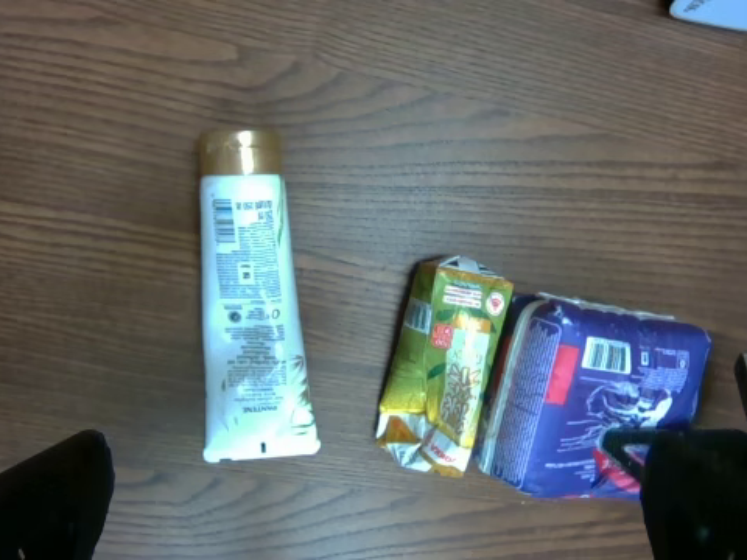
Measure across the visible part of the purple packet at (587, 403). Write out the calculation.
Actual size ~ 13.8 cm
Edge pixels: (489, 385), (688, 423)
Size in pixels = sqrt((688 - 489)**2 + (423 - 385)**2) = 203 px
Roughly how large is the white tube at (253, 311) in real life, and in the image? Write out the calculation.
Actual size ~ 20.9 cm
Edge pixels: (242, 131), (262, 457)
Size in pixels = sqrt((262 - 242)**2 + (457 - 131)**2) = 327 px
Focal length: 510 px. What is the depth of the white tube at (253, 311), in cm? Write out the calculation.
Depth = focal length * actual size / size in pixels = 510 * 20.9 / 327 = 32.6 cm
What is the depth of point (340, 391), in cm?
35.2
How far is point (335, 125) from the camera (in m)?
0.335
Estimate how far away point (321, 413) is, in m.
0.352
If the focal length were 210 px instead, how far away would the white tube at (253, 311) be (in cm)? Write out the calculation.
Depth = focal length * actual size / size in pixels = 210 * 20.9 / 327 = 13.4 cm
